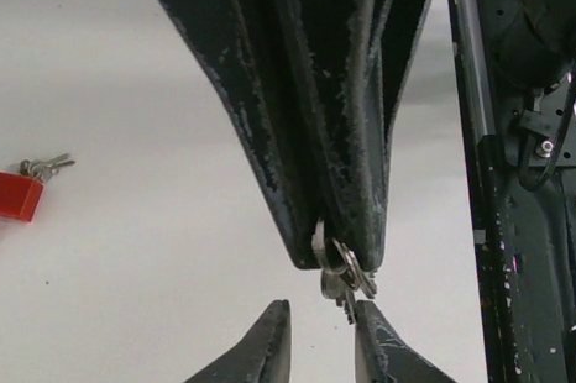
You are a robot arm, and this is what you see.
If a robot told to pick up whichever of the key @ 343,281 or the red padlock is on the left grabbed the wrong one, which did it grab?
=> The key
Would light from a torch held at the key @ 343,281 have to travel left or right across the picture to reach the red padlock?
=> Left
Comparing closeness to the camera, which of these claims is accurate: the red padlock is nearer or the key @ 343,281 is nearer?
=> The key is nearer
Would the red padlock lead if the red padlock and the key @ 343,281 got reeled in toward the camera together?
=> No
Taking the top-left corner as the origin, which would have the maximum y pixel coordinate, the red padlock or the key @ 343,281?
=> The key
